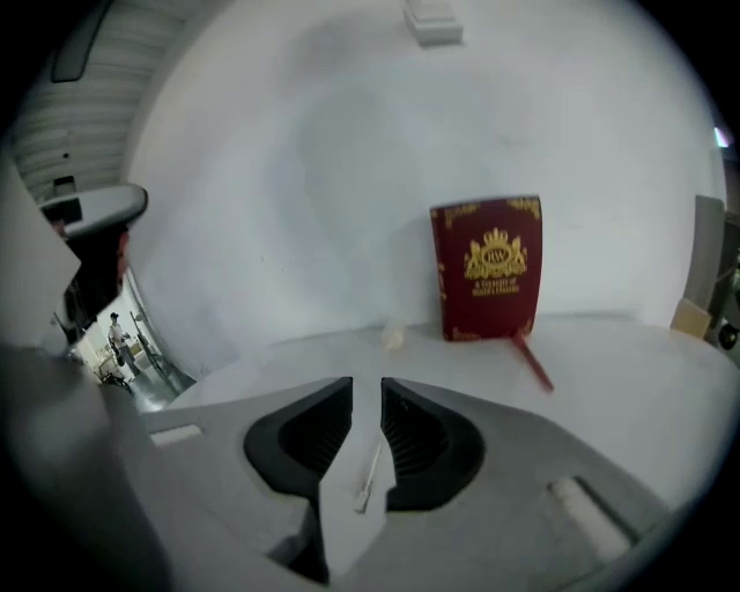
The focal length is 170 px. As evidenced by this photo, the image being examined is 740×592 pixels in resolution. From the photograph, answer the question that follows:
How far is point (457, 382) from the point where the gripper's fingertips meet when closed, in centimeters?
19.1

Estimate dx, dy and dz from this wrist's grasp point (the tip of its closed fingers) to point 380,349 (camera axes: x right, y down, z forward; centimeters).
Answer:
(2.9, 5.7, 22.3)

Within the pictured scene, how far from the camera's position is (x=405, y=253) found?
0.32 meters

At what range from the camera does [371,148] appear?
0.25 m

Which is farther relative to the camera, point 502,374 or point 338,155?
point 338,155

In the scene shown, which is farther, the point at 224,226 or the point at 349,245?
the point at 224,226

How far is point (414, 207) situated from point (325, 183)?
0.17 meters

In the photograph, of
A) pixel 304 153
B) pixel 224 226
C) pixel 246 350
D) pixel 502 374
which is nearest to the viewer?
pixel 502 374

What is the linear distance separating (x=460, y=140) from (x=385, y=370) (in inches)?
15.98

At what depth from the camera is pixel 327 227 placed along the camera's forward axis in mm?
332

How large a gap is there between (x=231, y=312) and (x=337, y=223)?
0.52 meters

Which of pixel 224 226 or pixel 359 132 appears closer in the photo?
pixel 359 132

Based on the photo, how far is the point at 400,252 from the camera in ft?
1.05

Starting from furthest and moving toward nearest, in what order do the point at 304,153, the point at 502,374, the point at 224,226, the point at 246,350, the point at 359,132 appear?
the point at 246,350 > the point at 224,226 > the point at 304,153 > the point at 359,132 > the point at 502,374

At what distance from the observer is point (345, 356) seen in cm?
33.6

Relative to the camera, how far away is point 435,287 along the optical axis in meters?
0.33

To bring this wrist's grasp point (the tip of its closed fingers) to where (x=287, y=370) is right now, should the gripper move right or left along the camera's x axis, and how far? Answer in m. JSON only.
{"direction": "left", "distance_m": 0.165}

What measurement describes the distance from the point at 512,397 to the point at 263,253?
22.10 inches

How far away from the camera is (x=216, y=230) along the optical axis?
0.41m

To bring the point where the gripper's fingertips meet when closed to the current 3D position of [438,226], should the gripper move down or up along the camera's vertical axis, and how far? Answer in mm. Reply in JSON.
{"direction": "up", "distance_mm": 150}

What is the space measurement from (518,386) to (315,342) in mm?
405

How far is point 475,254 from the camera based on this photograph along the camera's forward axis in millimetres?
230

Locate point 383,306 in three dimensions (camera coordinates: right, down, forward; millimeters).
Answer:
(30, 30, 375)

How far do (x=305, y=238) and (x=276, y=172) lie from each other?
6.33 inches

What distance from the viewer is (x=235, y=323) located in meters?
0.55

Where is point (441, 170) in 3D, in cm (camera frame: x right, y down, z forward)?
(11.9, -20.5, 24.3)

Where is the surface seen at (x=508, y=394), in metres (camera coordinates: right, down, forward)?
(0.182, 0.134, 0.174)
